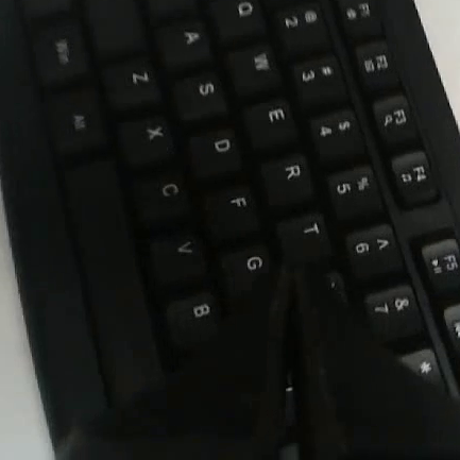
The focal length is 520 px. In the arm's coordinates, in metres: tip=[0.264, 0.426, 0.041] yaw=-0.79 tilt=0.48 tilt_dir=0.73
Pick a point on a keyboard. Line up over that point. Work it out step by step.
Keyboard: at (214, 117)
Spot straight below the gripper: (285, 313)
Gap right in the image ≈ -0.022 m
Gap up in the image ≈ 0.059 m
Image right, in the arm's axes = (cos(yaw), sin(yaw)) = (cos(-0.79), sin(-0.79)) = (0.704, -0.710)
Image up, in the arm's axes = (-sin(yaw), cos(yaw)) = (0.710, 0.704)
Move = gap right × image right + gap up × image up = -0.022 × (0.704, -0.710) + 0.059 × (0.710, 0.704) = (0.026, 0.057) m
Goal = tip + move = (0.264, 0.426) + (0.026, 0.057) = (0.290, 0.483) m
Length of the move = √(0.026² + 0.057²) = 0.063 m
Already lined up (within 0.02 m)? 0.063 ≥ 0.02, so no
